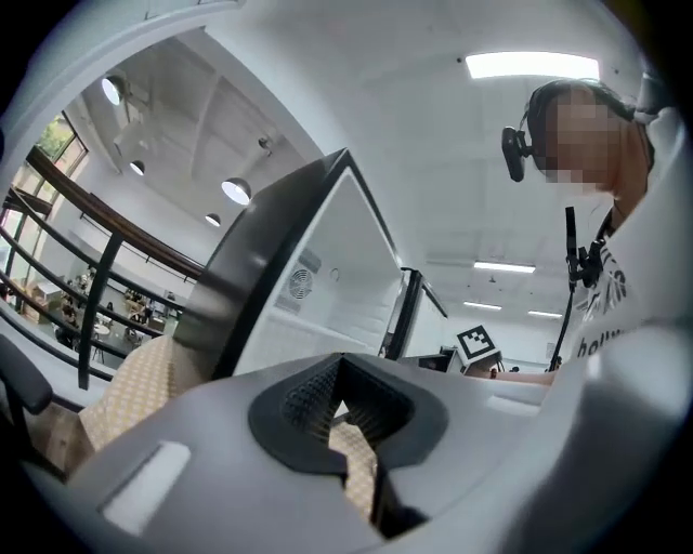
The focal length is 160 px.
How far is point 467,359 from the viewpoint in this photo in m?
0.21

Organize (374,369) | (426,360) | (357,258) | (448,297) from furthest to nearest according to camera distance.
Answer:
(448,297)
(357,258)
(426,360)
(374,369)

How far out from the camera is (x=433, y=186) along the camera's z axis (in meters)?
2.47

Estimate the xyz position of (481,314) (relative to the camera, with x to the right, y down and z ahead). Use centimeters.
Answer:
(501.7, 143.7, 489.4)

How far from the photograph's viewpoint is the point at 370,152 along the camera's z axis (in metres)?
1.80

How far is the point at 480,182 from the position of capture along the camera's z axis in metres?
2.01

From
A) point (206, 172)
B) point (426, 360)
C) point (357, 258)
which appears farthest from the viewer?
point (206, 172)

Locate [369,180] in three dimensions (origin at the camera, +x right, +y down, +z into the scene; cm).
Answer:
(29.9, -114.7, 178.3)

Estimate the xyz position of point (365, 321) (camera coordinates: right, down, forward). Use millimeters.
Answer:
(63, 144, 490)

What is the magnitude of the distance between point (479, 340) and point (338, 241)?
14.40 inches

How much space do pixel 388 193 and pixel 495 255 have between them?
3264 mm

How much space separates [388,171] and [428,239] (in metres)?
2.13

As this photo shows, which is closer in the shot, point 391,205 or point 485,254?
point 391,205

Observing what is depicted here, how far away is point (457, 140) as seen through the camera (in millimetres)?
1637

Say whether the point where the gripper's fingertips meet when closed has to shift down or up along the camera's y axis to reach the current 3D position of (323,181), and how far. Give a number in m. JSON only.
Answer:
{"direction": "up", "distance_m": 0.177}

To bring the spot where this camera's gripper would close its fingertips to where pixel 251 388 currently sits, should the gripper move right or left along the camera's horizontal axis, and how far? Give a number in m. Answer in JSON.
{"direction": "left", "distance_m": 0.050}

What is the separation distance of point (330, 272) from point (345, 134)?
1.64m

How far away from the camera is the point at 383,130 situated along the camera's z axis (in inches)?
71.74

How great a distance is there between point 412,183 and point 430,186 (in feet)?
1.10

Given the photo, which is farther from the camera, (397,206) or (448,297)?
(448,297)

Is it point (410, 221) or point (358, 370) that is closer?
point (358, 370)

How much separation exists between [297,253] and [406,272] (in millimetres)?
420

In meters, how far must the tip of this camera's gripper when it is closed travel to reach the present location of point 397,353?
0.38

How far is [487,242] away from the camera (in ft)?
9.69

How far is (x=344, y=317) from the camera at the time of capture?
530 mm

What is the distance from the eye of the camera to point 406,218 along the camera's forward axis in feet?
9.68

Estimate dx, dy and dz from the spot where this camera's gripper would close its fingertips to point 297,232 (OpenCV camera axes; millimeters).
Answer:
(-61, -101, 63)
